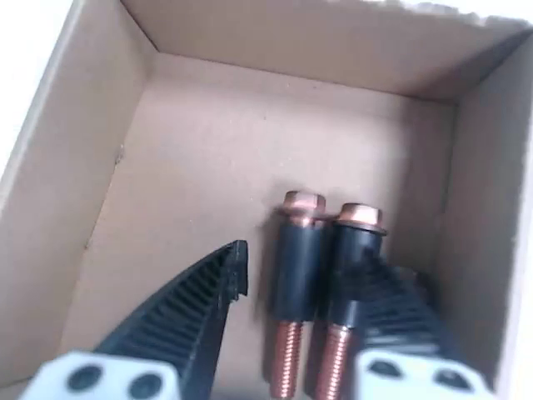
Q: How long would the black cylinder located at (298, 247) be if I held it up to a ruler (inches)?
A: 1.4 in
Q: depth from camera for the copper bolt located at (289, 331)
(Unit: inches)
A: 5.8 in
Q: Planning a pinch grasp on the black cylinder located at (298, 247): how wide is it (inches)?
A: 0.6 in
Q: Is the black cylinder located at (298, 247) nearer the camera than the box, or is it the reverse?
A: The black cylinder
